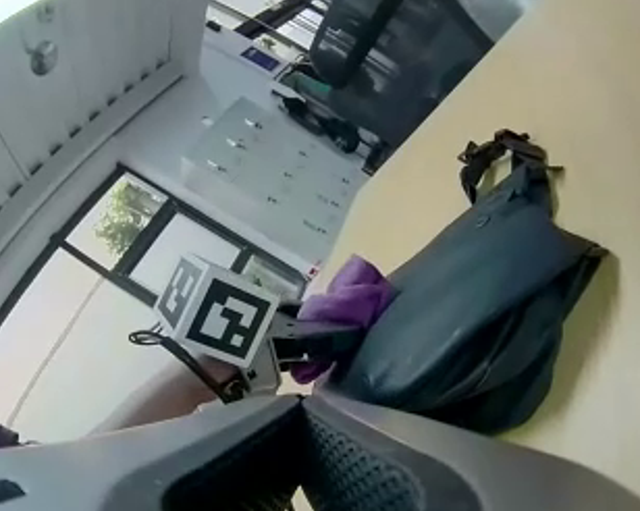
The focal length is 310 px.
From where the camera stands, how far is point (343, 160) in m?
2.829

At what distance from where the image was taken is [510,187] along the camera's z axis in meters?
0.281

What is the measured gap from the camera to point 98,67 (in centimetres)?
210.6

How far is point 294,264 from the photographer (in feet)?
9.887

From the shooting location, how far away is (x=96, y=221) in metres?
2.523

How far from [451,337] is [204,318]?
177 mm

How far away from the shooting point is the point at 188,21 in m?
2.625

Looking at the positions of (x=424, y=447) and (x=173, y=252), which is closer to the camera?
(x=424, y=447)

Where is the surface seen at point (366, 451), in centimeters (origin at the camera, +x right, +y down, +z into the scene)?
(1.2, 5.1, 7.3)

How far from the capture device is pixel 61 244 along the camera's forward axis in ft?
7.641

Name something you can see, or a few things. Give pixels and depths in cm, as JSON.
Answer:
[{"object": "backpack", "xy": [481, 298], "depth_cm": 20.1}]

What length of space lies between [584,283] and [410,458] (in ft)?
0.712

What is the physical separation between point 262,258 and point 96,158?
6.147ft

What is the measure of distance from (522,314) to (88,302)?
2.977 m

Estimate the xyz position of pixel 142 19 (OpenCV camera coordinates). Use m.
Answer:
(-1.598, -2.147, 2.196)

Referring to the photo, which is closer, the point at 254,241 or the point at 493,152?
the point at 493,152

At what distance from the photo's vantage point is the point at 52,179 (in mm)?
2123

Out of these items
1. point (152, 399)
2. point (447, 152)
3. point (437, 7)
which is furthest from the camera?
point (437, 7)
